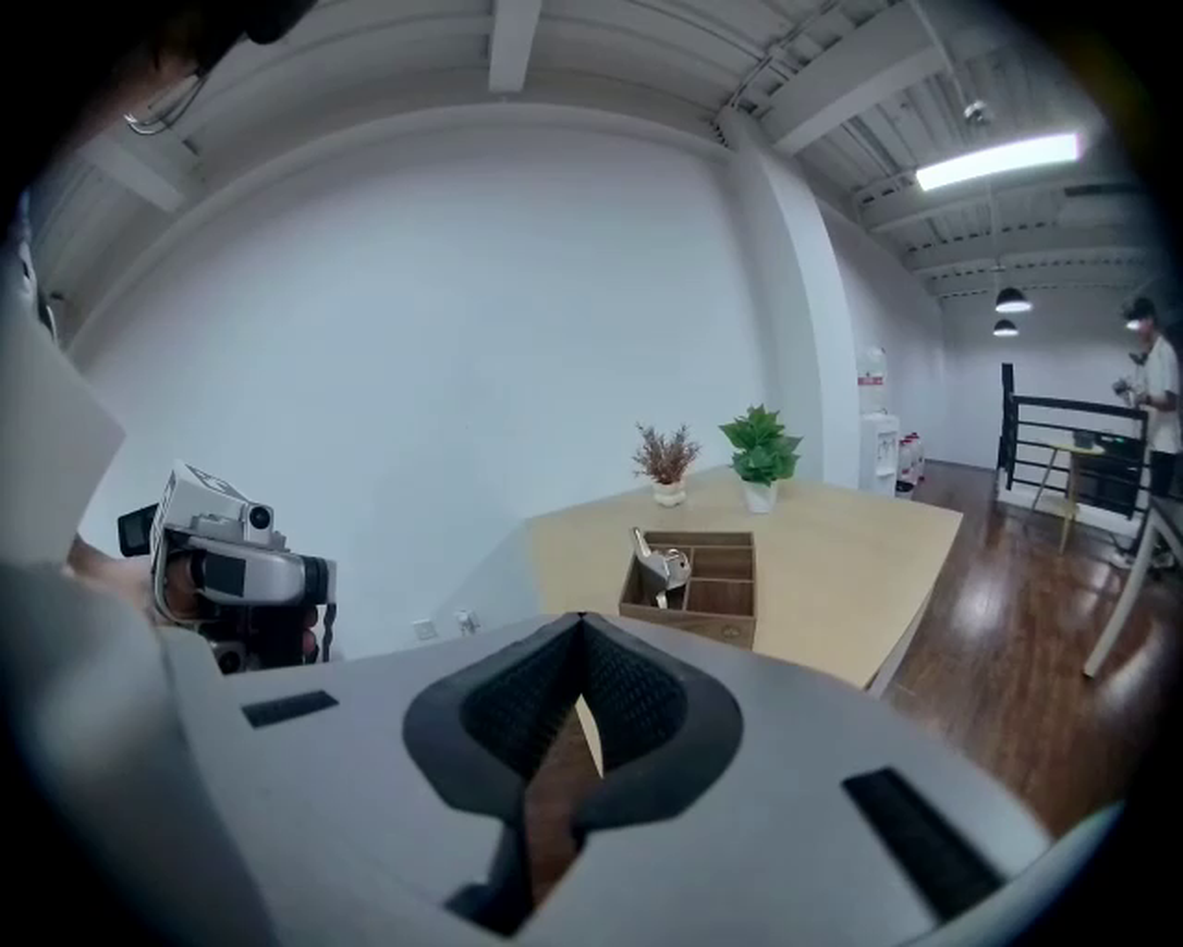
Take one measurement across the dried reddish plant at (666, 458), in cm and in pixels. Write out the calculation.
Actual size ≈ 15.0 cm
Edge pixels: (665, 483), (667, 437)
Size in the image = sqrt((667 - 665)^2 + (483 - 437)^2) = 46 px
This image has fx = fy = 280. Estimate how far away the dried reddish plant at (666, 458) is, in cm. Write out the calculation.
Distance from the camera = focal length * actual size / size in the image = 280 * 15.0 / 46 = 91.3 cm
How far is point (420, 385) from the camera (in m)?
0.873
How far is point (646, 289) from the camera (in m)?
1.051
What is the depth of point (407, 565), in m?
0.948
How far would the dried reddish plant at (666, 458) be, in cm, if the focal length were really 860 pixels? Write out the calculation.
Distance from the camera = focal length * actual size / size in the image = 860 * 15.0 / 46 = 280.4 cm
